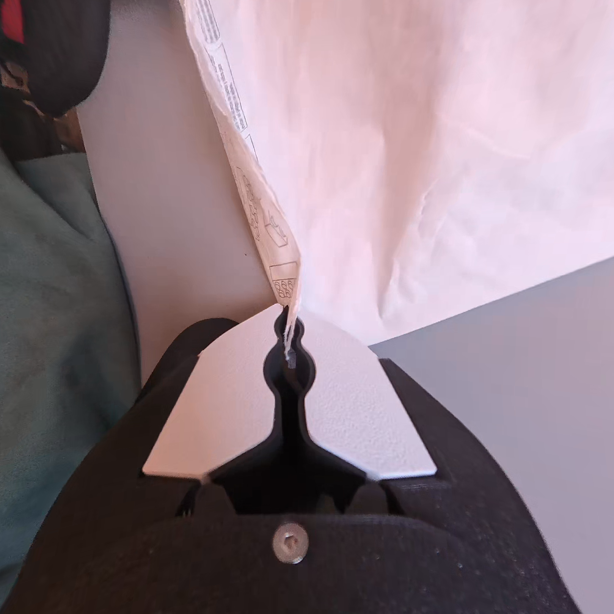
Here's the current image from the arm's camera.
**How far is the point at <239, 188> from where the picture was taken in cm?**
15.7cm

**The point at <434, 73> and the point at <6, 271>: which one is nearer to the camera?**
the point at <434, 73>

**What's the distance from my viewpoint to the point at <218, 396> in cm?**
7.9cm

